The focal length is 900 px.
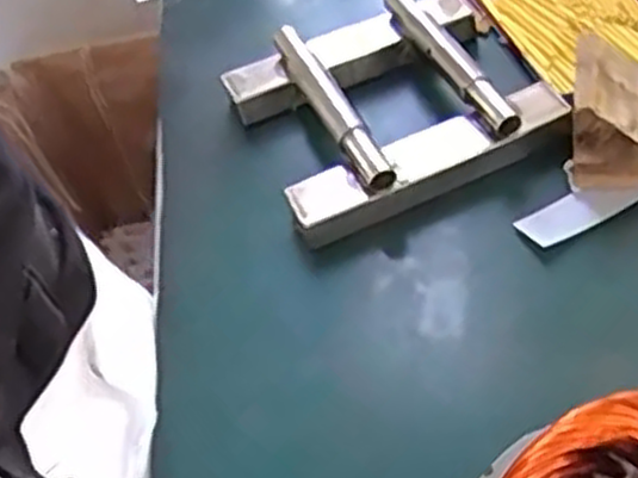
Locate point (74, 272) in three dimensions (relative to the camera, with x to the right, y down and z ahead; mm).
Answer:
(-99, 14, 397)

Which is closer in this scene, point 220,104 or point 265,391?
point 265,391

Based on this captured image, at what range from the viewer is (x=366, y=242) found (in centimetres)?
59.2

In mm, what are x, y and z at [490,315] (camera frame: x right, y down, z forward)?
(102, 46, 530)

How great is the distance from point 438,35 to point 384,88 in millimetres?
73

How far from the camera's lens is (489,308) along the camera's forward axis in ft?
1.756

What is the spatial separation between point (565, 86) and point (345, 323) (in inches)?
9.57

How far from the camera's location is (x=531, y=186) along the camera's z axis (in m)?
0.586

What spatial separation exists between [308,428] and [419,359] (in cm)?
7.3

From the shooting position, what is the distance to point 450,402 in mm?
496

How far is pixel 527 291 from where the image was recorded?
0.537 metres

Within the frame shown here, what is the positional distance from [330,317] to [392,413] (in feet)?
0.246

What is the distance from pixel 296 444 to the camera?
0.507m

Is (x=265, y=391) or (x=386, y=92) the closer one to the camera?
(x=265, y=391)

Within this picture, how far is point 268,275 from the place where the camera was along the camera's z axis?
564 mm

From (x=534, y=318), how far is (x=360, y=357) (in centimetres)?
10.5

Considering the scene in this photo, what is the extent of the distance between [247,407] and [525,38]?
1.132 feet

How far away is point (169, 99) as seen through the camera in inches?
28.09

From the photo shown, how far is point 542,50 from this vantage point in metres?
0.657

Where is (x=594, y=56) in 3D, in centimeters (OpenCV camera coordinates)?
(17.5, -11.7, 55.6)
